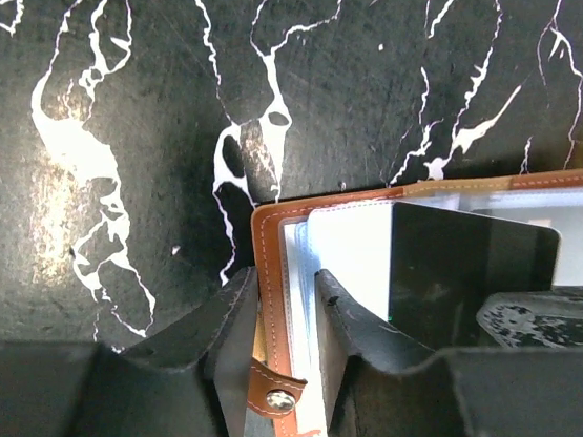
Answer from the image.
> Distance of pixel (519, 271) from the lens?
Maybe 126 millimeters.
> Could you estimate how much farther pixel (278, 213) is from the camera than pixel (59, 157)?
By about 21 millimeters.
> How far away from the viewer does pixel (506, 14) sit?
Looks like 151 millimeters.
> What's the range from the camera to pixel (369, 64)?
Somewhere near 143 millimeters.
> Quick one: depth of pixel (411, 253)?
Maybe 151 millimeters.
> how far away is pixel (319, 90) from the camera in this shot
141 millimeters or so.
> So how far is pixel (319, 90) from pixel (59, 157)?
86 millimeters or so.
